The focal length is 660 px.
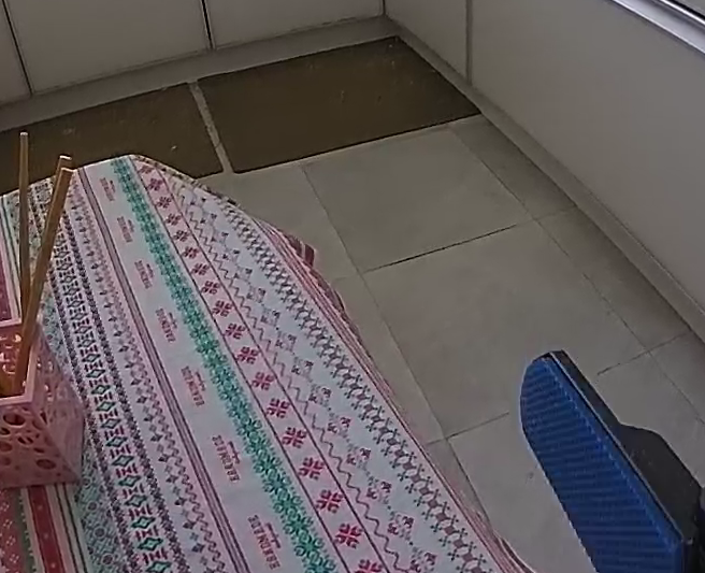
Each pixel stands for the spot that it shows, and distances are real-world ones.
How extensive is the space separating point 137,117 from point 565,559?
1144 millimetres

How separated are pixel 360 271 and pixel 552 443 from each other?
0.845m

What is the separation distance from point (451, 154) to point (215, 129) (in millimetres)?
467

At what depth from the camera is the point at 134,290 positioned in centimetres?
56.8

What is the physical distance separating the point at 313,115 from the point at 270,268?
75.9 cm

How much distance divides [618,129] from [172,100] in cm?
93.4

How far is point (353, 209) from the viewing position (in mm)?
1053

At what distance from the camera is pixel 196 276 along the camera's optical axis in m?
0.577

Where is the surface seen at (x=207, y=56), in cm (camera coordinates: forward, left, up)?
(134.5, 30.9, 49.5)

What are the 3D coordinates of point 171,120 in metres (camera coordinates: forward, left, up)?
(1.285, 0.368, 0.335)

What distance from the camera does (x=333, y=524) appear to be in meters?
0.408

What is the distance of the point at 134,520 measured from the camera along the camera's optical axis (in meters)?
0.408

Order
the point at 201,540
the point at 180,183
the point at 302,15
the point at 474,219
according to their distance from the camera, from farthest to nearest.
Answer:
the point at 302,15
the point at 474,219
the point at 180,183
the point at 201,540

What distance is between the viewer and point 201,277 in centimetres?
57.7

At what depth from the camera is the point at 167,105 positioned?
1.322m

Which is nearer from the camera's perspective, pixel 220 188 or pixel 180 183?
pixel 180 183

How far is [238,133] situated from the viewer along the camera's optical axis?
48.71 inches

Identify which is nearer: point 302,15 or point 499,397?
point 499,397

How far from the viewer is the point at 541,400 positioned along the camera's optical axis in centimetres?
11.5

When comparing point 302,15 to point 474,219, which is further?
point 302,15

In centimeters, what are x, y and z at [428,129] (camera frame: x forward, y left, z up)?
(120.7, -14.5, 28.8)

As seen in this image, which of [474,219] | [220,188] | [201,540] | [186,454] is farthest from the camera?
[220,188]

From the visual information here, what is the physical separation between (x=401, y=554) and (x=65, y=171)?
0.312 meters
